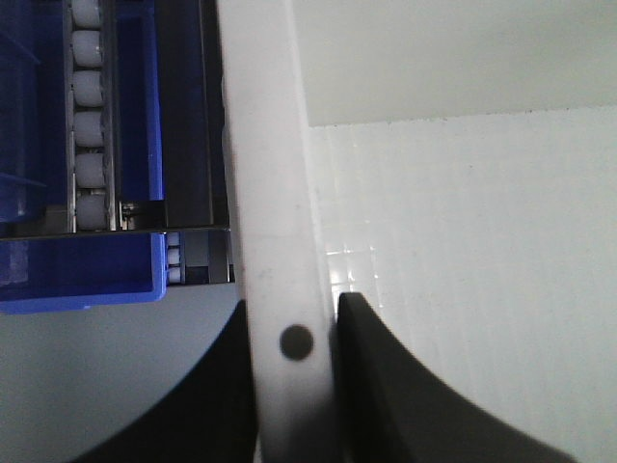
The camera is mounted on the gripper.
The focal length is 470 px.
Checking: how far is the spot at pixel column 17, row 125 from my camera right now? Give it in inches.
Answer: Roughly 13.9 inches
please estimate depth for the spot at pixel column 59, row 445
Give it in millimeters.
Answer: Roughly 933 millimeters
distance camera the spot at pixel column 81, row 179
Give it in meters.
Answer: Roughly 0.392 meters
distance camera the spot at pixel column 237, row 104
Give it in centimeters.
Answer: Roughly 10.3 centimeters
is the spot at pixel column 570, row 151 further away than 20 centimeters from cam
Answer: Yes
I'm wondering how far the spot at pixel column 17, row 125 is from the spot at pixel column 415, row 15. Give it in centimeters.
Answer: Roughly 29.5 centimeters
